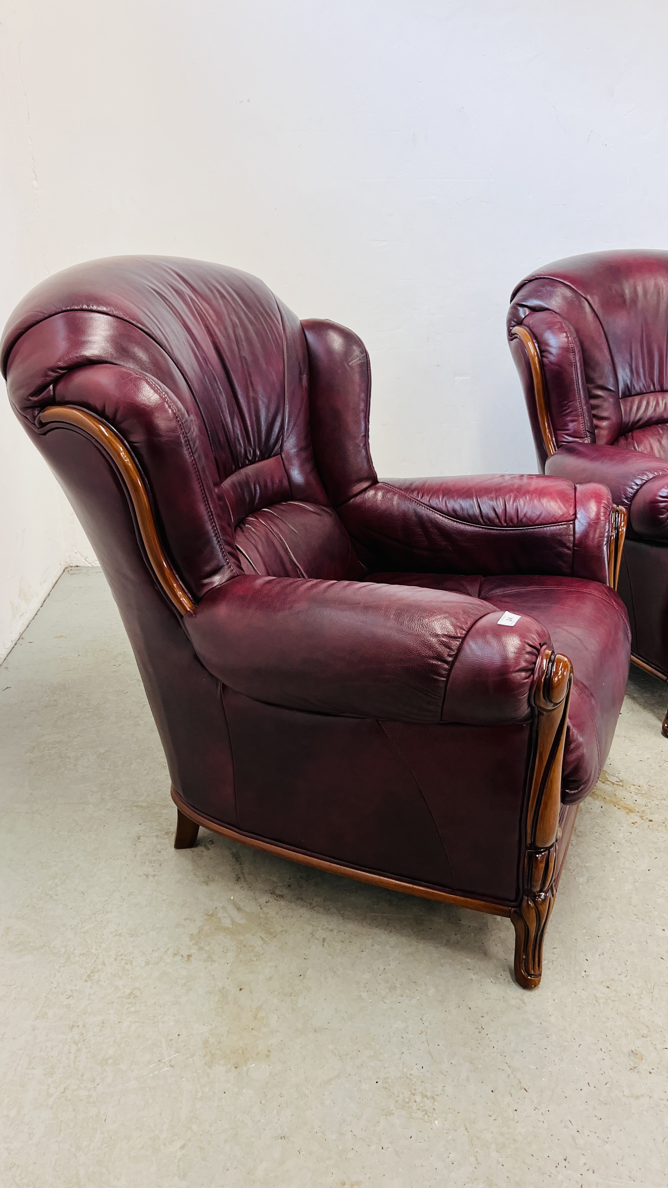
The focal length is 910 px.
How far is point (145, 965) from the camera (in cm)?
146.9
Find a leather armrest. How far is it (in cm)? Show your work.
Position in the image: (365, 650)
Edge pixels: (183, 625), (532, 668)
Size in pixels = √((532 - 183)² + (668 - 625)²) = 352 px
Physical size ≈ 49.4 cm
Distance from the camera = focal length · physical size / size in pixels = 910 · 49.4 / 352 = 127.7 cm
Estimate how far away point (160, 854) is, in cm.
171.7
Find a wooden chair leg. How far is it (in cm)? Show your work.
Position in the image: (530, 937)
Edge pixels: (524, 988), (536, 895)
Size in pixels = √((536 - 524)² + (988 - 895)²) = 94 px
Physical size ≈ 14.3 cm
Distance from the camera = focal length · physical size / size in pixels = 910 · 14.3 / 94 = 138.4 cm
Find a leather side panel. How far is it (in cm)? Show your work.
Position in the image: (384, 793)
Edge pixels: (234, 757), (519, 828)
Size in pixels = √((519 - 234)² + (828 - 757)²) = 294 px
Physical size ≈ 44.6 cm
Distance from the camera = focal length · physical size / size in pixels = 910 · 44.6 / 294 = 138.0 cm
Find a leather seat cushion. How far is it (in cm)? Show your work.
Position in the image: (573, 637)
Edge pixels: (511, 575), (613, 732)
Size in pixels = √((613 - 511)² + (732 - 575)²) = 187 px
Physical size ≈ 31.6 cm
Distance from the camera = focal length · physical size / size in pixels = 910 · 31.6 / 187 = 153.8 cm
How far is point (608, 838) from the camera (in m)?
1.724
